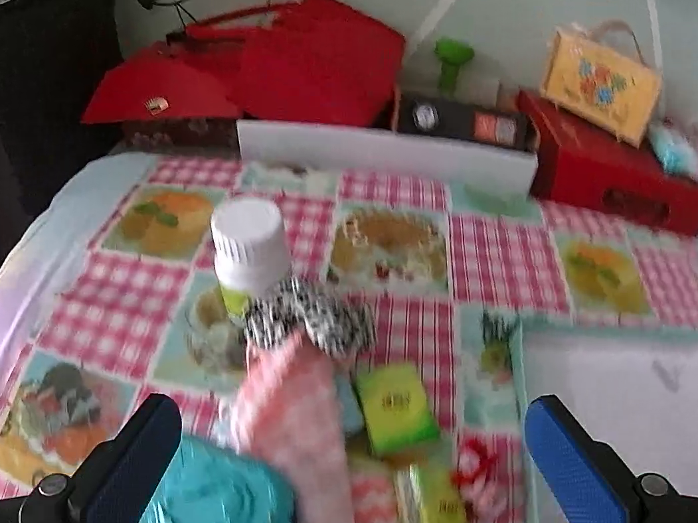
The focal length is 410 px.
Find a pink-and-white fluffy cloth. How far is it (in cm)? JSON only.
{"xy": [287, 407], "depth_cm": 22.5}
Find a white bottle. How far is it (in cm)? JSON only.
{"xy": [246, 225], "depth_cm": 26.7}
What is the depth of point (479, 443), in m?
0.24
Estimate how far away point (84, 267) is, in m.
0.36
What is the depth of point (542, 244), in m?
0.42
